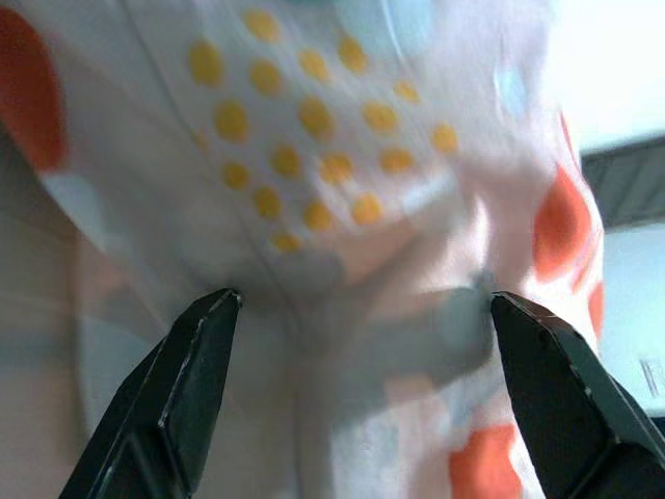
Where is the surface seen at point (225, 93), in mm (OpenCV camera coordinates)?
(-20, -28, 76)

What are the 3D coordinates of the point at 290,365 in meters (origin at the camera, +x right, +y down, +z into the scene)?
(-0.012, 0.031, 0.114)

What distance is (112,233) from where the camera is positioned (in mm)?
101

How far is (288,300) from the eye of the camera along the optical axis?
10.9 centimetres

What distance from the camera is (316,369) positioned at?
0.111 metres

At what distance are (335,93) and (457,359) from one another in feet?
0.243

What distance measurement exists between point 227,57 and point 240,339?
6.9 cm

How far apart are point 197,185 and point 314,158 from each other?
0.091ft

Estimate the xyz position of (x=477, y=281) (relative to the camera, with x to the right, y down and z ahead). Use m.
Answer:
(0.038, 0.008, 0.112)

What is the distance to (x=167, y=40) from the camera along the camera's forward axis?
0.071 meters

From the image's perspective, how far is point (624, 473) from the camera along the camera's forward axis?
6.8 cm

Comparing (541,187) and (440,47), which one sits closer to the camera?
(440,47)

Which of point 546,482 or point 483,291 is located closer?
point 546,482

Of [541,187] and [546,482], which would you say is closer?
[546,482]

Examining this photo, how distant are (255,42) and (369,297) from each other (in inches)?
2.48

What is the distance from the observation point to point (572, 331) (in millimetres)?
87

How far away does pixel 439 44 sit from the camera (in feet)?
0.263

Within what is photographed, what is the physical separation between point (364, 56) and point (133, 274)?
7.5 centimetres

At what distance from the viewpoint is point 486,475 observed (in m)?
0.109

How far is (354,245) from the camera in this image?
0.100 metres
